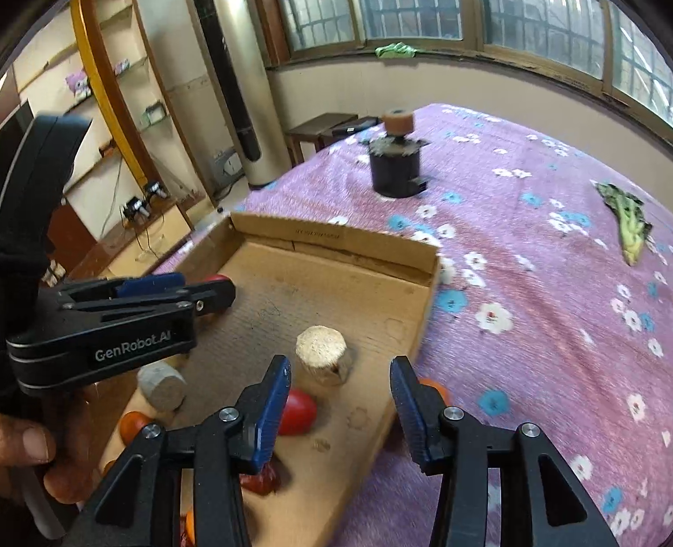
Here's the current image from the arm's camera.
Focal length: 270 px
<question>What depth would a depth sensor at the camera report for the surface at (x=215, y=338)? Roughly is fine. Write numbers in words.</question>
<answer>Twenty centimetres</answer>
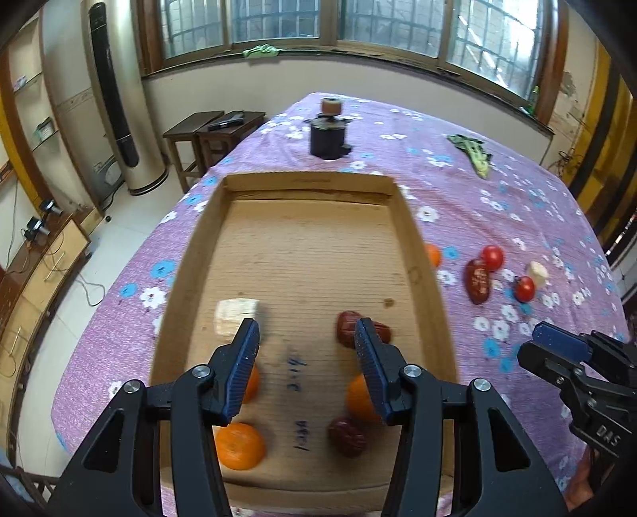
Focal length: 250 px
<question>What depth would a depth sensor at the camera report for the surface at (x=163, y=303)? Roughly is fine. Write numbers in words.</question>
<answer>Nineteen centimetres</answer>
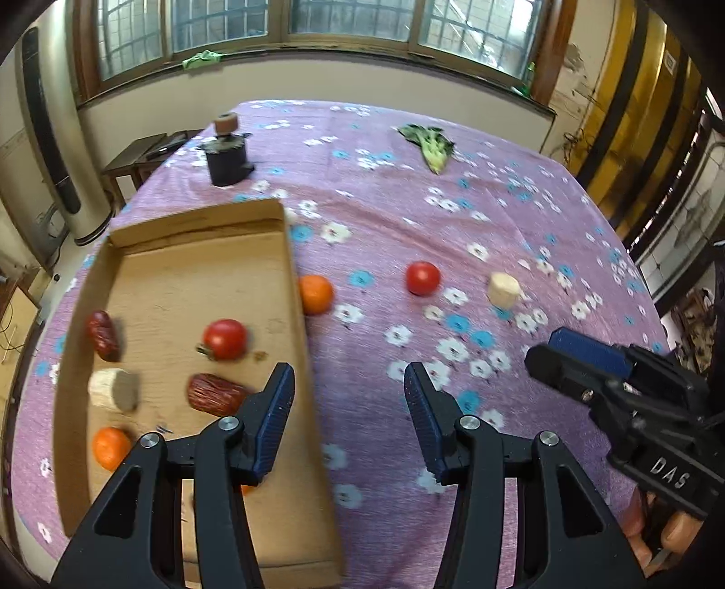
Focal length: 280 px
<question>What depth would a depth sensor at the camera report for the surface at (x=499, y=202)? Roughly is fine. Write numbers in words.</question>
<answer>Thirty-seven centimetres</answer>
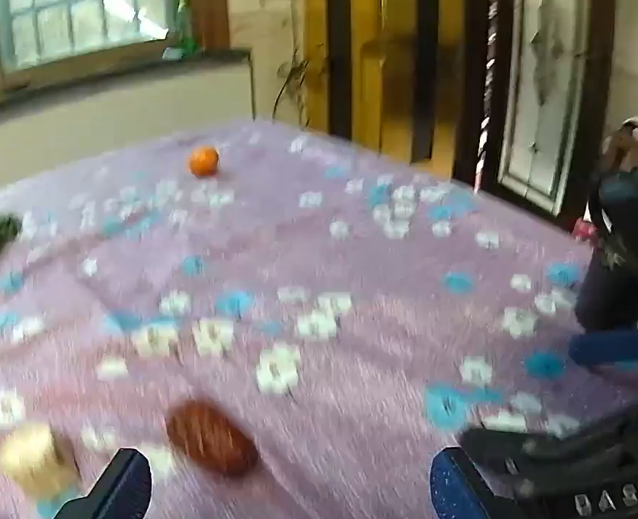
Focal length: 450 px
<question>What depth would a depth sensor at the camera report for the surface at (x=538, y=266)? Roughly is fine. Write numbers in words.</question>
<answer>Thirty-nine centimetres</answer>
